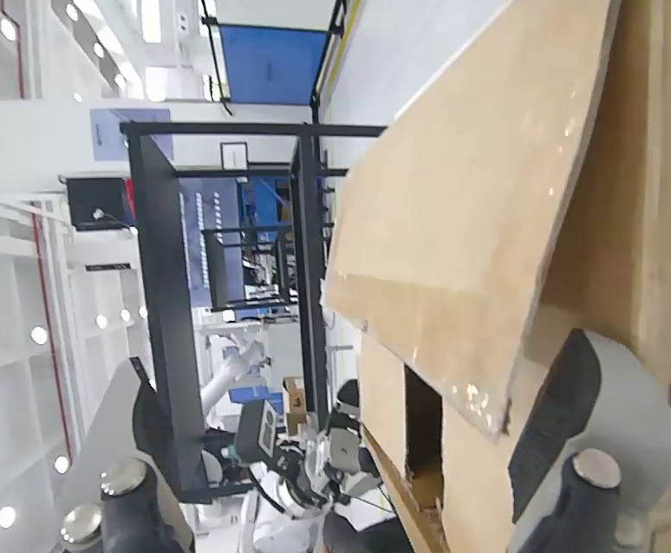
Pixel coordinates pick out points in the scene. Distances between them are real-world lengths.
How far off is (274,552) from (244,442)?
216 mm

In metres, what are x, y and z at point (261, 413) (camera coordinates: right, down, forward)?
(-0.088, 0.159, 0.456)

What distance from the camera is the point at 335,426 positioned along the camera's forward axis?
0.467 metres

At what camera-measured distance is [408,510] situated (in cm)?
26.3

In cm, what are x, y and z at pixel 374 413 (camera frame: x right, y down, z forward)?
(3.0, 13.1, 36.9)

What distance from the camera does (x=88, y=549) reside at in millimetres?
69

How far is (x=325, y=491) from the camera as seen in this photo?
45.2 centimetres

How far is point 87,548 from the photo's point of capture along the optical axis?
2.72 inches

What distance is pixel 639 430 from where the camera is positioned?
0.216 feet

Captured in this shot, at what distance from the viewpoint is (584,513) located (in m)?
0.058

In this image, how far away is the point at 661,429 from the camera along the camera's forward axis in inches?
2.59

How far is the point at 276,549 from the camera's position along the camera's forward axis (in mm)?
522

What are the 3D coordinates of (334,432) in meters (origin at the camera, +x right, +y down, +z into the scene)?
(-0.008, 0.183, 0.458)
